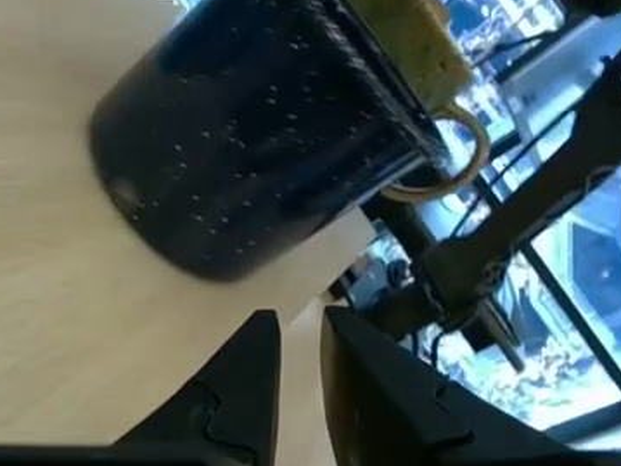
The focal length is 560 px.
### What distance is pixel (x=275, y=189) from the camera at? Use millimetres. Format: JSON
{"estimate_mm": 182}

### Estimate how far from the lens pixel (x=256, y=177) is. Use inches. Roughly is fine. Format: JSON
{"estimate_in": 7}

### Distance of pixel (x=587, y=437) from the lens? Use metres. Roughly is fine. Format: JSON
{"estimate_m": 2.99}

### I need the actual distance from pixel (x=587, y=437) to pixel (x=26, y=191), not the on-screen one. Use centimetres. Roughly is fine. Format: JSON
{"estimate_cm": 335}

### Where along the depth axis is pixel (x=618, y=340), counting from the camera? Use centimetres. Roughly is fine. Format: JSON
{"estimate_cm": 284}

